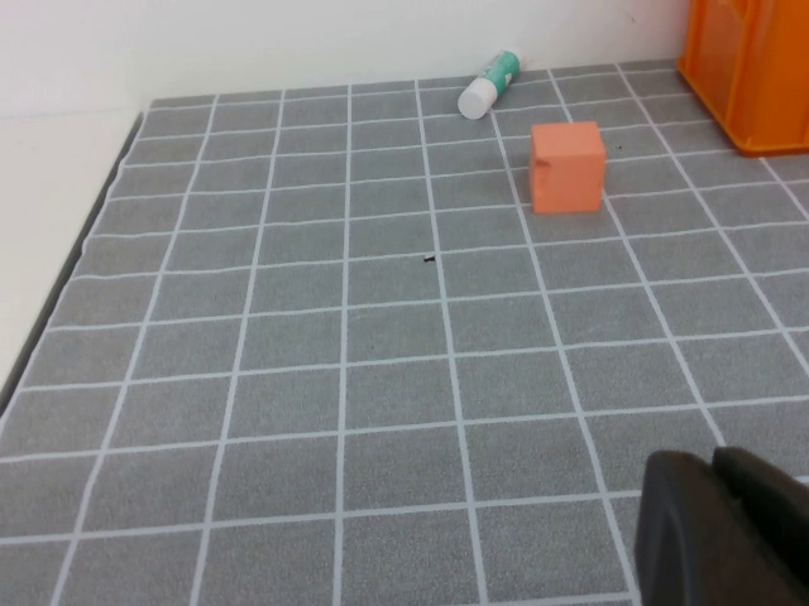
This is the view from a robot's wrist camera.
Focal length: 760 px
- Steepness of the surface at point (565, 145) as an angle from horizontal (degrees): 3
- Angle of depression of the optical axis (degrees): 39
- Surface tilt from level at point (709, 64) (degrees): 88
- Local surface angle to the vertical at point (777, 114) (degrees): 2
